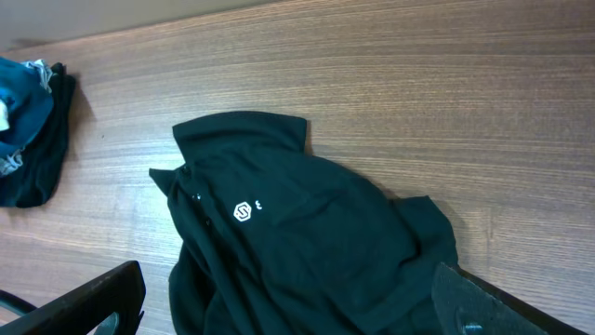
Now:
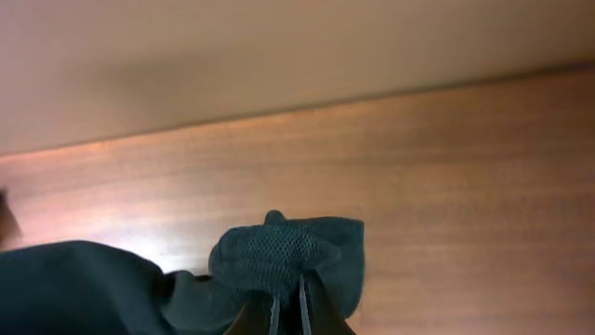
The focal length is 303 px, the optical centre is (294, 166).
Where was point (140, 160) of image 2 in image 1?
[212, 43]
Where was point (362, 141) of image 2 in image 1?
[519, 19]
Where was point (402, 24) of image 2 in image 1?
out of view
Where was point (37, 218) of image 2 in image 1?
[108, 104]
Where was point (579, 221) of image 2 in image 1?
out of view
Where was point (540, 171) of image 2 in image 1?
out of view
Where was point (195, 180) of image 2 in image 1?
[276, 67]
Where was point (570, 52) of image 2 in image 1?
out of view
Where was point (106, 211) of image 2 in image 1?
[175, 100]
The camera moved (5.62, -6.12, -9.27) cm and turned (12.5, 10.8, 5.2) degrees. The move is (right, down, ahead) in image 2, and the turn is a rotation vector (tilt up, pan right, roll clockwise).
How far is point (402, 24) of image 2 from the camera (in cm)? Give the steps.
Same point in image 1: out of view, so can't triangulate
Depth by eye ~ 38.1 cm
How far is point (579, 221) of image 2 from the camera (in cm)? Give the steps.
Same point in image 1: out of view, so can't triangulate
Depth by eye ~ 38.7 cm
